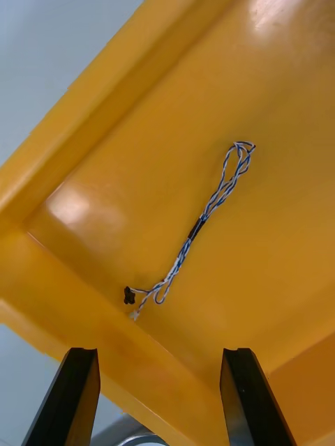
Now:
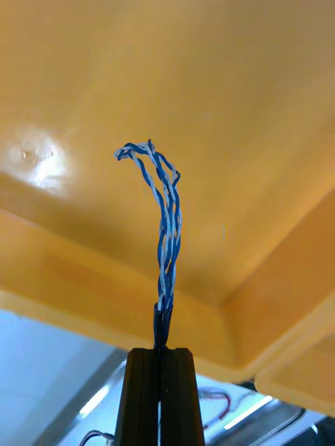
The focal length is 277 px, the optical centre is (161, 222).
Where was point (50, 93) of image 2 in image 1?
[149, 199]
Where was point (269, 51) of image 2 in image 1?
[322, 207]
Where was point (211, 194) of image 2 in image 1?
[251, 301]
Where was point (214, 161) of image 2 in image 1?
[261, 275]
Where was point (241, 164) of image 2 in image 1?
[282, 282]
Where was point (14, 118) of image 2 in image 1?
[115, 210]
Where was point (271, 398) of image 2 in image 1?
out of view
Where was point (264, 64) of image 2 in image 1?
[317, 215]
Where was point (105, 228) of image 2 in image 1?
[154, 308]
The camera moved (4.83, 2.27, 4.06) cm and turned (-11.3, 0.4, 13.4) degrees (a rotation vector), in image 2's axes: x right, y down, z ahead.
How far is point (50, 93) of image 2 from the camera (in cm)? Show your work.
In image 1: (149, 199)
Lens distortion: small
With the camera's turn undone = (149, 199) rotated by (11.3, -0.4, -13.4) degrees = (135, 147)
Shift in x = 135 - 50 = 85 px
Pixels from centre = 135 - 161 = -26 px
Depth = (focal length * move right - pixels from centre * move ahead) / shift = (277 * 4.83 - (-26) * 4.06) / 85 = (1337.91 - (-105.56)) / 85 = 1443.47 / 85 = 17.0 cm
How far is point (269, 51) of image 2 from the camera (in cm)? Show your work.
In image 1: (322, 207)
Lens distortion: small
With the camera's turn undone = (322, 207) rotated by (11.3, -0.4, -13.4) degrees = (312, 113)
Shift in y = 113 - 51 = 62 px
Pixels from centre = 113 - 222 = -109 px
Depth = (focal length * move down - pixels from centre * move ahead) / shift = (277 * 2.27 - (-109) * 4.06) / 62 = (628.79 - (-442.54)) / 62 = 1071.33 / 62 = 17.3 cm
